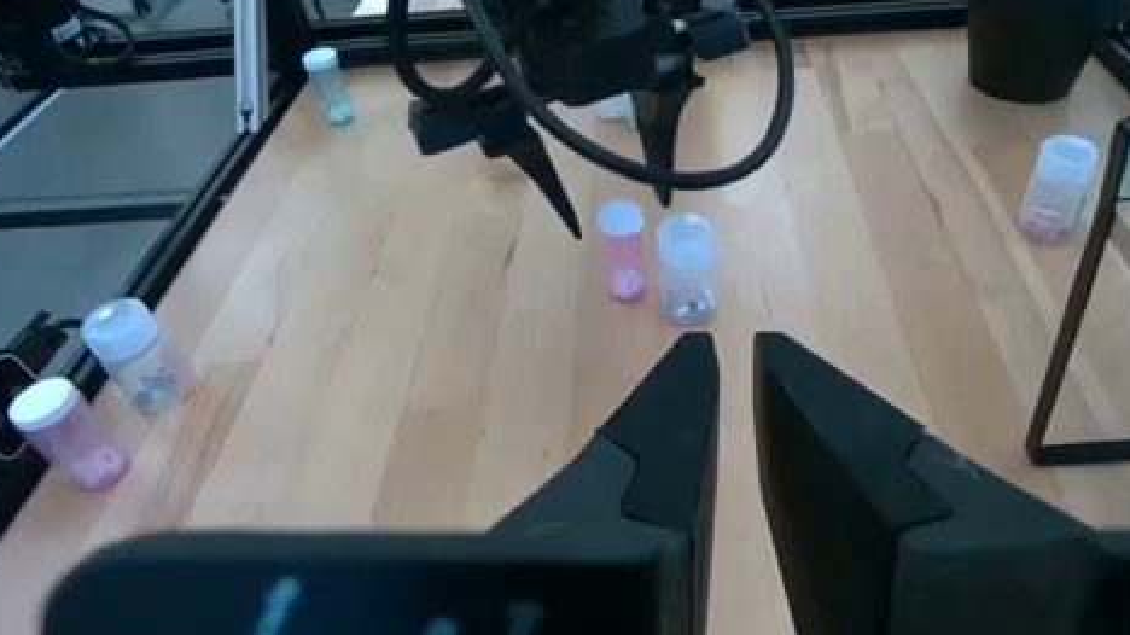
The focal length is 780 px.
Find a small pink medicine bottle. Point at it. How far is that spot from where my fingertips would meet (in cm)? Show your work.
Where the fingertips would meet: pixel (734, 367), depth ≈ 10.9 cm
Small pink medicine bottle: pixel (56, 421), depth ≈ 36.9 cm
Ahead = object depth − fingertip depth = 36.9 − 10.9 = 26.0 cm
Right of the fingertips ≈ -30.0 cm
Down from the fingertips ≈ 7.1 cm
Straight-line distance = √(ahead² + right² + down²) = √(26.0² + (-30.0)² + 7.1²) = 40.3 cm
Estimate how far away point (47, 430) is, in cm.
36.8
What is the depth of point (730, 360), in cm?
43.8
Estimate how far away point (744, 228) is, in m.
0.53
